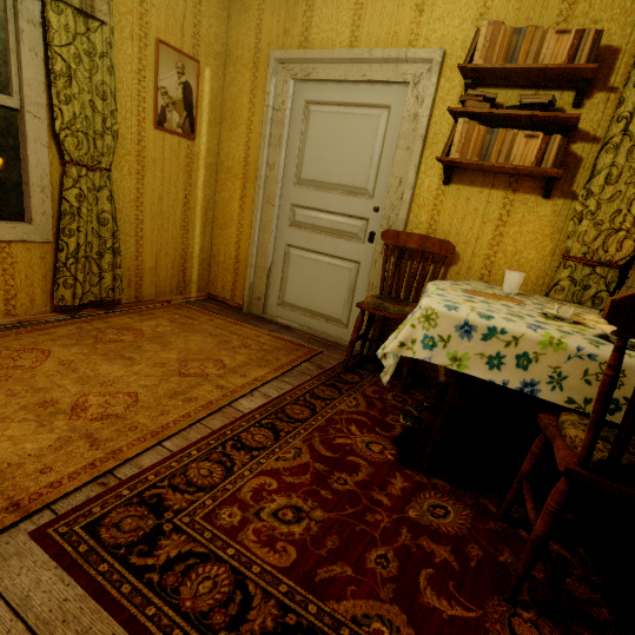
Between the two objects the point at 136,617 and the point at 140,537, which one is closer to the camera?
the point at 136,617

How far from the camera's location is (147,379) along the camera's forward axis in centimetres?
231

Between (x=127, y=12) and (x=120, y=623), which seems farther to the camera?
(x=127, y=12)

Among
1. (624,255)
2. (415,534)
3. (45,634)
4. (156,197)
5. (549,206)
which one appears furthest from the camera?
(156,197)

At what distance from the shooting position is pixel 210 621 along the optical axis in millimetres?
1052

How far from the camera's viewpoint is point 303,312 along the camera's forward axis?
3755mm

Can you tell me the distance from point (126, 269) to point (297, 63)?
2.29 metres

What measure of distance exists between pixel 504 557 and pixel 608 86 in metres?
2.70

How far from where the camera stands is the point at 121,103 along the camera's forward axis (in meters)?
3.02

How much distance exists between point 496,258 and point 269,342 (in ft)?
6.27

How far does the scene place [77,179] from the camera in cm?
279

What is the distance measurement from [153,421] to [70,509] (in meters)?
0.59

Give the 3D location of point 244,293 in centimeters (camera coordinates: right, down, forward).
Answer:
(-74, -24, 395)

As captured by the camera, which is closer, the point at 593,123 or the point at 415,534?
the point at 415,534

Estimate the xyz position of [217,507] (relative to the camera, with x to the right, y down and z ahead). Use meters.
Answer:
(-0.38, 0.74, 1.45)

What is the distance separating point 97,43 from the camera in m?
2.66

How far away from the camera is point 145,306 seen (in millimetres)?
3660

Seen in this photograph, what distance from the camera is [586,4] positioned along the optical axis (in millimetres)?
2264

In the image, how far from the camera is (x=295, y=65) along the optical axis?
3.32 metres

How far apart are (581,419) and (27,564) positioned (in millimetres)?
1880

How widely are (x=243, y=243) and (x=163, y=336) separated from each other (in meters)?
1.36

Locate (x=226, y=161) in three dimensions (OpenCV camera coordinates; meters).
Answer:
(-0.89, -1.53, 3.86)

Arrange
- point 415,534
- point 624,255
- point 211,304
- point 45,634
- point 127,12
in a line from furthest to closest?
point 211,304, point 127,12, point 624,255, point 415,534, point 45,634
